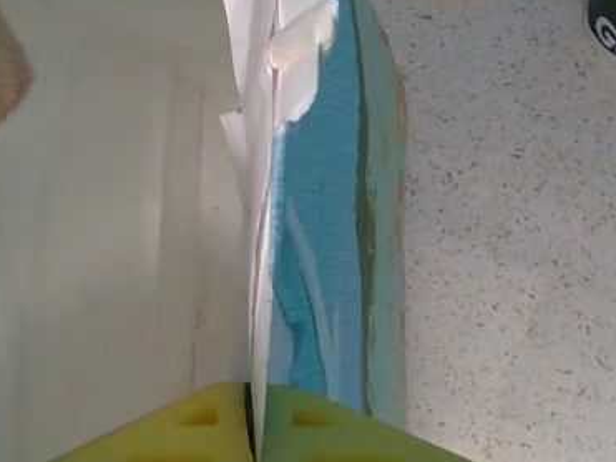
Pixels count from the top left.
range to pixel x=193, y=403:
84 mm.
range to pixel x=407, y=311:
380 mm.
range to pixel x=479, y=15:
412 mm.
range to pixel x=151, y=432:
76 mm.
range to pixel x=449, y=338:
380 mm.
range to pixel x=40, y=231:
343 mm.
